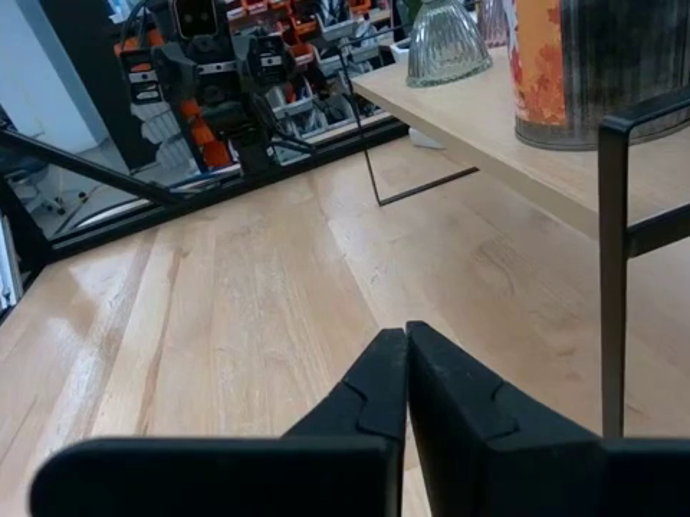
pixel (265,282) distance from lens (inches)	19.0
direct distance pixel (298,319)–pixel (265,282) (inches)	3.6
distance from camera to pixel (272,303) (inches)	17.4
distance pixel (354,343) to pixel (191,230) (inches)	16.0
